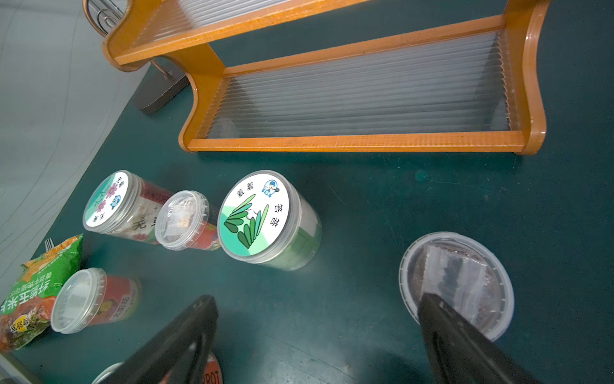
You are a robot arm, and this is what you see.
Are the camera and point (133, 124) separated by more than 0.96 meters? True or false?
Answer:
False
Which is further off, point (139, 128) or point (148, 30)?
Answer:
That would be point (139, 128).
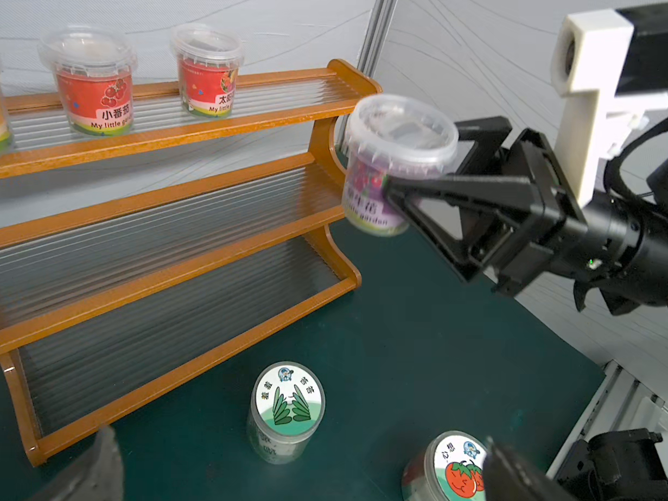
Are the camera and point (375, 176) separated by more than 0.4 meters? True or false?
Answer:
False
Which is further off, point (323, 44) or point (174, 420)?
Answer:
That would be point (323, 44).
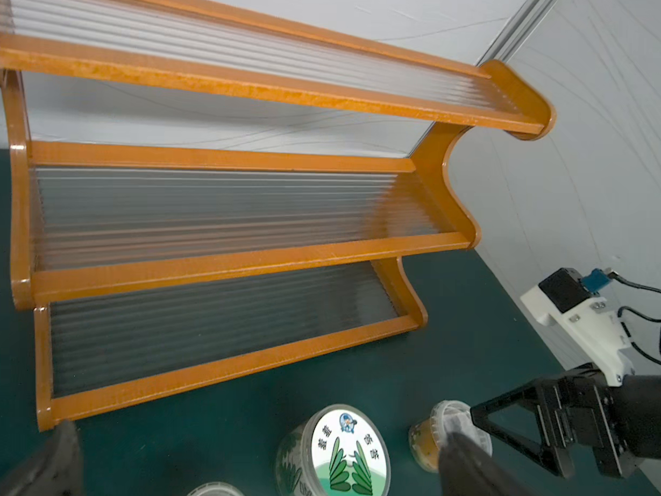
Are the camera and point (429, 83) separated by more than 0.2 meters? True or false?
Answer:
True
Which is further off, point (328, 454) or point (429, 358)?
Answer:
That would be point (429, 358).
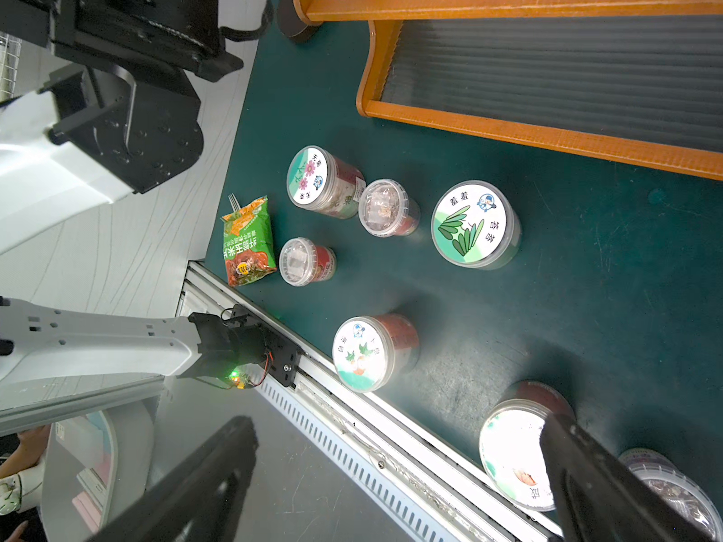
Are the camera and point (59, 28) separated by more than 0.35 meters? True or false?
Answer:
False
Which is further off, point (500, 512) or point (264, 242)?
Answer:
That would be point (264, 242).
